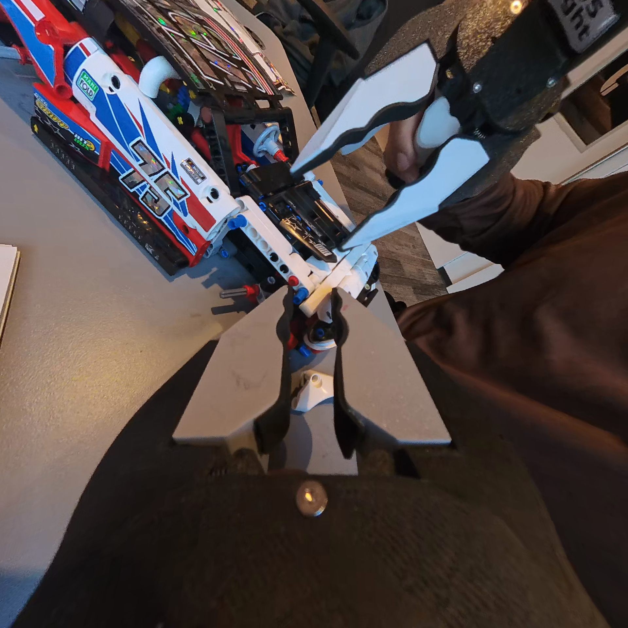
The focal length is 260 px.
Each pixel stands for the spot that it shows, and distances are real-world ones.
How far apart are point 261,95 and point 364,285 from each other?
13.0cm

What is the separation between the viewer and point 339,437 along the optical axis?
6.56 inches

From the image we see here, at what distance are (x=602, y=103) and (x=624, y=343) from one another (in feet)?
9.075

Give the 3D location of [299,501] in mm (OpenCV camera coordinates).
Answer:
(-3, 36, 51)

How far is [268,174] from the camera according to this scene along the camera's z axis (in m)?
0.154

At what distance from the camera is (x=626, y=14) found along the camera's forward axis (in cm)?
11.2

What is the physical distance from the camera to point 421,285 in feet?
6.901

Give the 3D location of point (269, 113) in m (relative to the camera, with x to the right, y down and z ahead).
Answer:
(-0.026, -0.116, 0.152)

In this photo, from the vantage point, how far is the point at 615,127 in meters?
1.738

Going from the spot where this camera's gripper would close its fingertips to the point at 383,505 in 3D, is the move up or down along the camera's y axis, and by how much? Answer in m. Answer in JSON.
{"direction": "down", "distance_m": 0.050}

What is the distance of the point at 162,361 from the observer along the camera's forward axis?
12.6cm

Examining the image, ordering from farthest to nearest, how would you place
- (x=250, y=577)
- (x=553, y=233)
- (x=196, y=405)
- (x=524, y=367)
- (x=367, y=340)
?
(x=553, y=233) > (x=524, y=367) > (x=367, y=340) > (x=196, y=405) > (x=250, y=577)

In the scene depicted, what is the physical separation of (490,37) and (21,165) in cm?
25.0

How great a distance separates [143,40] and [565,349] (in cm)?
33.2

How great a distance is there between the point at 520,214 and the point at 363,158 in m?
2.591

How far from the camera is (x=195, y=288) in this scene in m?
0.152

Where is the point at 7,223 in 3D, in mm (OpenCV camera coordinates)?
(-130, -38, 112)

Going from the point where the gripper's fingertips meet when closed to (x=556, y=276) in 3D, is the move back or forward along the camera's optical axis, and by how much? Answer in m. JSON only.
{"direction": "forward", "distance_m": 0.091}

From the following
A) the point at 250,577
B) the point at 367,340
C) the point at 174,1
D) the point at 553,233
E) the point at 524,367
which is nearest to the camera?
the point at 250,577

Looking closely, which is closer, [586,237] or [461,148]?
[461,148]

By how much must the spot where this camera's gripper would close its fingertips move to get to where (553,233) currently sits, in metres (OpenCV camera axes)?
(0.269, -0.076, 0.143)

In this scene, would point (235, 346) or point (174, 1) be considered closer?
point (235, 346)

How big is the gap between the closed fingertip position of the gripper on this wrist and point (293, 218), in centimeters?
4.2

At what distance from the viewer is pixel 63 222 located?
4.92 inches

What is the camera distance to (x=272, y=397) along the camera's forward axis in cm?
7.4

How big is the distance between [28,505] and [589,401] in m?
0.306

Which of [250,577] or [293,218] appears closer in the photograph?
[250,577]
